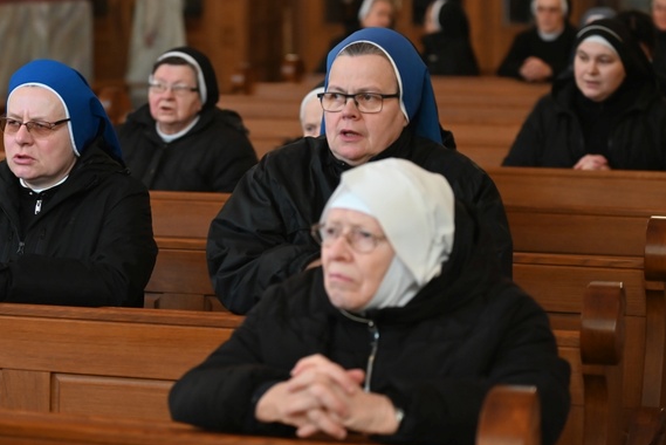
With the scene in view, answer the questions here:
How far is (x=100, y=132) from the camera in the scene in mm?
6935

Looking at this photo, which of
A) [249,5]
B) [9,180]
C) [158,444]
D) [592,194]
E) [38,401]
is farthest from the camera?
[249,5]

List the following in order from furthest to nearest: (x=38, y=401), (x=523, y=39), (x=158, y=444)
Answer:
(x=523, y=39), (x=38, y=401), (x=158, y=444)

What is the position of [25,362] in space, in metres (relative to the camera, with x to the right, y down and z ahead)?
(-0.69, 0.32, 5.56)

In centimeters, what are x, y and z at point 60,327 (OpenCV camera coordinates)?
(-61, 23, 548)

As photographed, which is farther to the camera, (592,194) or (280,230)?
(592,194)

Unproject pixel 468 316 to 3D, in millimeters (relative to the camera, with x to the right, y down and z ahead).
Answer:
(246, 171, 4485)

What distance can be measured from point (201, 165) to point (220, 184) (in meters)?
0.13

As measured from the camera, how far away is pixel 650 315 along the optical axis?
21.5ft

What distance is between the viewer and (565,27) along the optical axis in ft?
55.3

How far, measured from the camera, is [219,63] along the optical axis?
24.7 m

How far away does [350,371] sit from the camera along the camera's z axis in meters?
4.36

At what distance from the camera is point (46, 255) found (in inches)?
255

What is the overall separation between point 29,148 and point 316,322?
84.2 inches

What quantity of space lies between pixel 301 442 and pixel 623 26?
6.40 meters

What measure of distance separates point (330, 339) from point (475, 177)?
1542 millimetres

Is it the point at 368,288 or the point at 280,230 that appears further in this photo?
the point at 280,230

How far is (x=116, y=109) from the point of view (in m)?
12.9

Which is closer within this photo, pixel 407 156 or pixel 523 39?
pixel 407 156

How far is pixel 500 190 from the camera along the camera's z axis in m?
8.83

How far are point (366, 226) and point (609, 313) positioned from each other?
93 cm

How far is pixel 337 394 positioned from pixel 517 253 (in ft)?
9.35

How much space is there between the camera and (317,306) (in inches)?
181
